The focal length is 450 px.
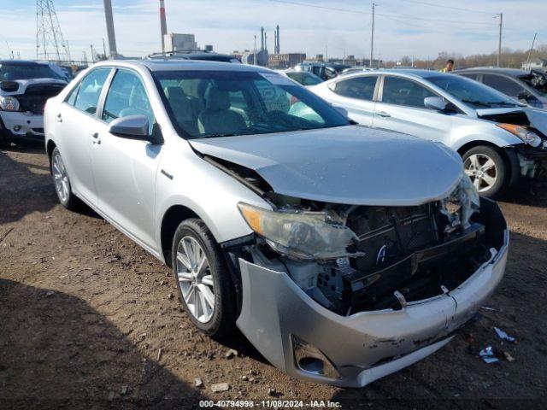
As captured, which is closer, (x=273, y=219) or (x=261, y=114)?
(x=273, y=219)

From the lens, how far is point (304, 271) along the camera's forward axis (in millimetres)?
2250

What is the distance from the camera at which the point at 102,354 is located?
2.72m

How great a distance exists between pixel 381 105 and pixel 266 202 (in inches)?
196

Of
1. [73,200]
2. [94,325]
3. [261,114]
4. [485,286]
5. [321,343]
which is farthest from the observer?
[73,200]

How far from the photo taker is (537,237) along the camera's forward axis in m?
4.67

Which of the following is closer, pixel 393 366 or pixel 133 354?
pixel 393 366

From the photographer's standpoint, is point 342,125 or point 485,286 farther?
point 342,125

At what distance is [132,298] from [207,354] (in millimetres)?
908

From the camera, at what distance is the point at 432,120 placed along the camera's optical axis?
6.25 metres

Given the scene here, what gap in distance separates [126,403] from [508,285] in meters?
2.96

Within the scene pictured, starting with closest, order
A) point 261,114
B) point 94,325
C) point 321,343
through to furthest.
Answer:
1. point 321,343
2. point 94,325
3. point 261,114

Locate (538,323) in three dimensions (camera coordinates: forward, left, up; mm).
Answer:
(3133, -1828, -815)

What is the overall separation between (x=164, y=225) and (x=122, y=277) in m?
0.91

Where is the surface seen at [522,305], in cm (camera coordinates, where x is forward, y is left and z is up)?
(336, -184, -74)

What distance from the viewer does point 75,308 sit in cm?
321

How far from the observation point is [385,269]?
7.44ft

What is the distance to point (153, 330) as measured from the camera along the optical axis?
9.77 feet

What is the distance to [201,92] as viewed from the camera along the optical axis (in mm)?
3516

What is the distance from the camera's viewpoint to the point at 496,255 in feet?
8.80

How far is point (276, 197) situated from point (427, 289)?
97cm

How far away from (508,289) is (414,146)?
150cm

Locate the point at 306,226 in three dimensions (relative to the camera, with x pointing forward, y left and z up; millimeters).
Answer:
(2256, -163, -108)
